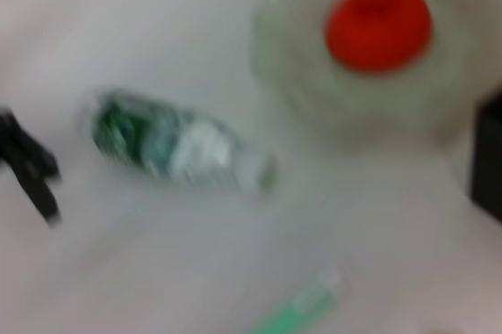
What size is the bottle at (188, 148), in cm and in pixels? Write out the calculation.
Actual size ≈ 17.3 cm
Edges: (83, 115), (271, 174)
Size in pixels = √((271 − 83)² + (174 − 115)²) = 197 px
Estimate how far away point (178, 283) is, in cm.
40.3
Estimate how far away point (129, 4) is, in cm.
66.7
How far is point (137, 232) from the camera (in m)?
0.443
